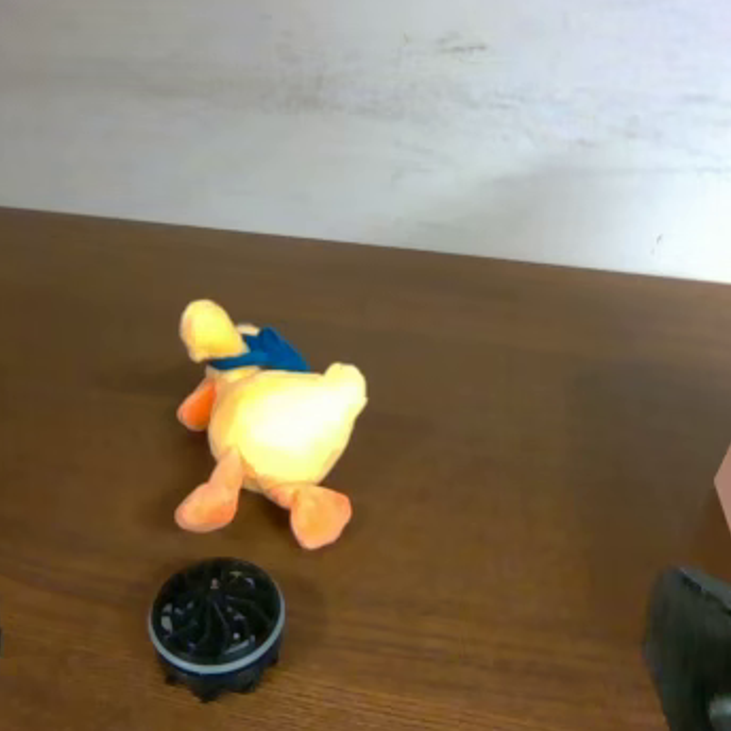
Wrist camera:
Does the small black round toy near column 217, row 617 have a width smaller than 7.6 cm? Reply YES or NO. YES
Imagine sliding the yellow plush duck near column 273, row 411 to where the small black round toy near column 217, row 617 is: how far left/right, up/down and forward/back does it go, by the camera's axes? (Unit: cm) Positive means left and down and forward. (1.6, 7.3, -6.4)
